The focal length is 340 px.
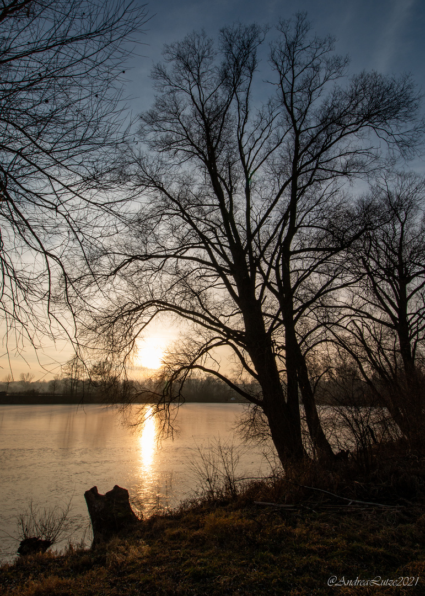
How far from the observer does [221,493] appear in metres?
6.89

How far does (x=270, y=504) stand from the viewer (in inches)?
195

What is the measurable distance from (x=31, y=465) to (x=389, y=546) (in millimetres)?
16451

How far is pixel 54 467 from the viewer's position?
1506cm

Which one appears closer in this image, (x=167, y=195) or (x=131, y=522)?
(x=131, y=522)

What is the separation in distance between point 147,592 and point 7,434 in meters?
25.8

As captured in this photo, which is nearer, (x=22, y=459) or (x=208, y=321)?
(x=208, y=321)

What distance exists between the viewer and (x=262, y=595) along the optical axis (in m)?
2.97

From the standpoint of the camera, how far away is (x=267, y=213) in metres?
8.92

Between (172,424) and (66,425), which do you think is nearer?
(172,424)

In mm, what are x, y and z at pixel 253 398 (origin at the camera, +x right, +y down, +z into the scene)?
(940, 2305, 7836)

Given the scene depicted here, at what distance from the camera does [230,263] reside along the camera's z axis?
8.93 meters

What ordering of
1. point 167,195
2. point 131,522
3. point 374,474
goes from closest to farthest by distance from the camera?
point 374,474
point 131,522
point 167,195

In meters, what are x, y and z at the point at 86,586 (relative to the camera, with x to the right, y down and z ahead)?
(-1.40, 3.19, 3.77)

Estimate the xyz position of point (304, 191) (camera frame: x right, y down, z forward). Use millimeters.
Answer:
(2413, -2798, 8969)

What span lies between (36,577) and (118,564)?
3.52 feet

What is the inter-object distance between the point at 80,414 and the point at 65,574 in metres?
42.1

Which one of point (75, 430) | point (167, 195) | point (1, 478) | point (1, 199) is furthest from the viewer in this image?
point (75, 430)

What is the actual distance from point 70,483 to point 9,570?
8697 millimetres

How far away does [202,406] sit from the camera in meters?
52.8

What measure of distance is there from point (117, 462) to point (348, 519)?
14.9m

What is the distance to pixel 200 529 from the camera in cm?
513

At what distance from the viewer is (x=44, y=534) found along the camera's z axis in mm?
7516
